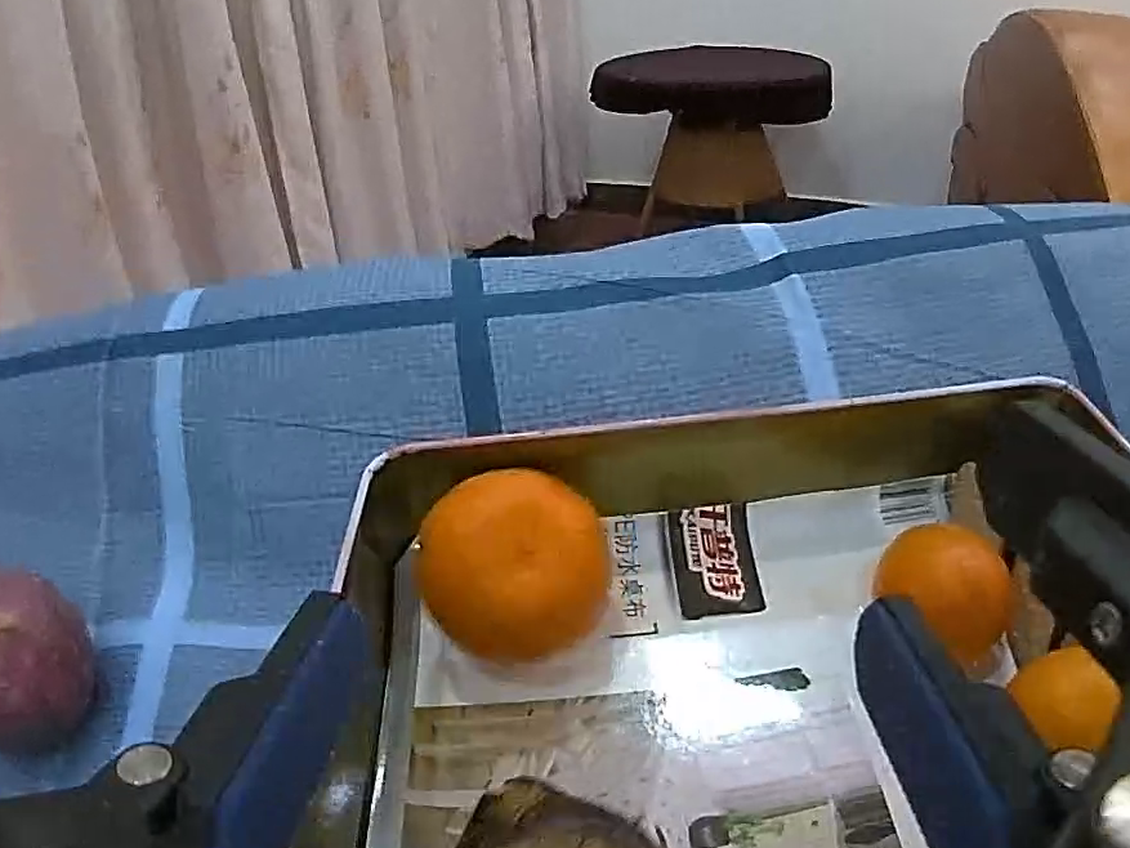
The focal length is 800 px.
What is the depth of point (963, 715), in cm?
8.1
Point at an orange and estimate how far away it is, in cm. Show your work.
Position in the image: (514, 556)
Opposite edges: (418, 565), (610, 565)
Span in the image = 610 - 418 = 192 px
Real span: about 4.6 cm
Depth = focal length * real span / span in the image = 800 * 4.6 / 192 = 19.2 cm
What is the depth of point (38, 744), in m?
0.155
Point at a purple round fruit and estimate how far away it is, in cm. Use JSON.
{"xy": [13, 655], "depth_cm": 15.0}
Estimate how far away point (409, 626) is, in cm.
20.3
